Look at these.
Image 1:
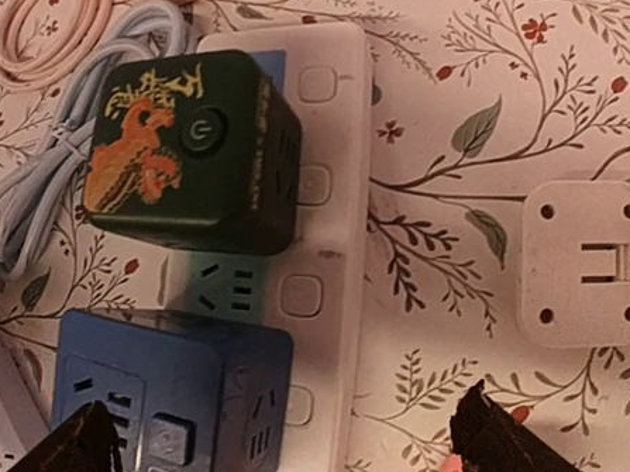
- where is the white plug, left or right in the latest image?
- right
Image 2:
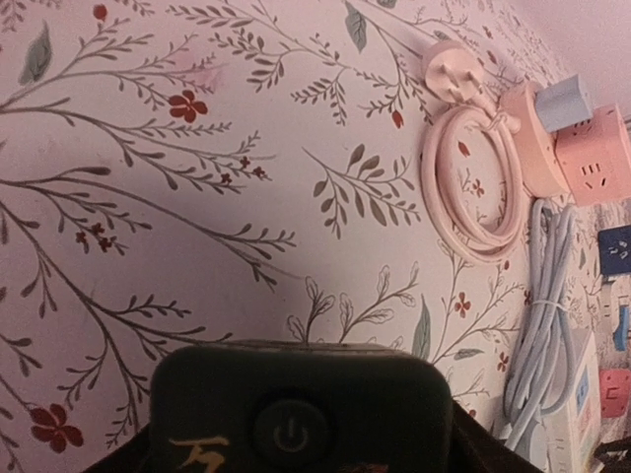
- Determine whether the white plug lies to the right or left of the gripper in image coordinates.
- right
